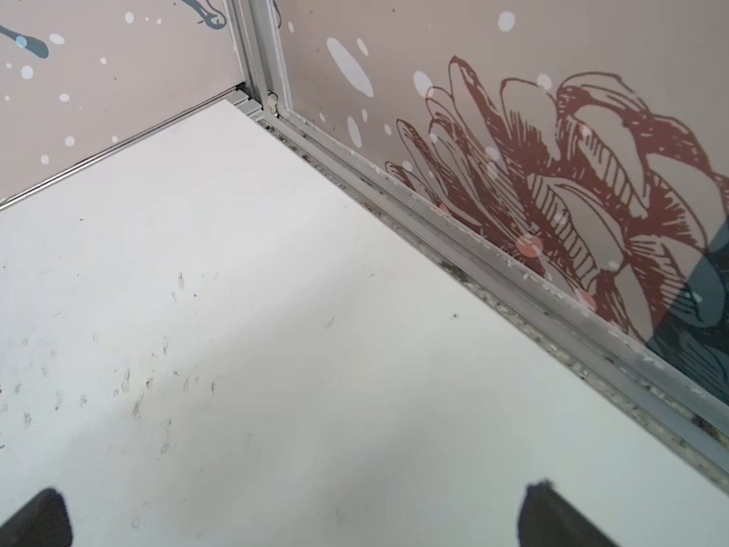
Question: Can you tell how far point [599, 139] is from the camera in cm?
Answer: Somewhere near 26.1 cm.

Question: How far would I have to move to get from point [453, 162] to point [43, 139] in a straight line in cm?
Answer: 38.5 cm or so.

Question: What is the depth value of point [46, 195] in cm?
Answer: Point [46, 195] sits about 37.4 cm away.

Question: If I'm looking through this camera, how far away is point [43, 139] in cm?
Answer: Depth: 39.9 cm.

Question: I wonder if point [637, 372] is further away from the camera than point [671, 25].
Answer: yes

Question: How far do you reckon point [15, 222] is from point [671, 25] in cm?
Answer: Straight line: 45.7 cm.

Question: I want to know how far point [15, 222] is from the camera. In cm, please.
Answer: Looks like 35.3 cm.

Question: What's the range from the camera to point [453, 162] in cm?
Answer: Its depth is about 35.9 cm.

